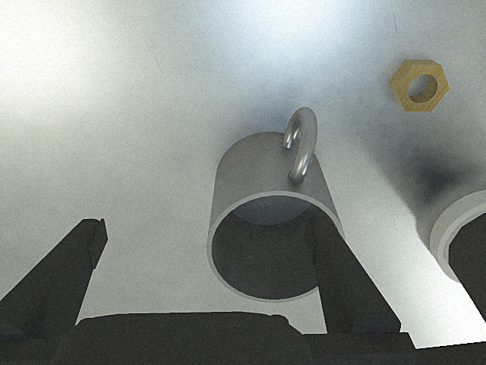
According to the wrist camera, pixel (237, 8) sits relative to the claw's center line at 4.6cm up.
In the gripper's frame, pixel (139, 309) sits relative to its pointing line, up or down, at 22.6cm down.
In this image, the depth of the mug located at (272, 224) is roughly 35.6cm.
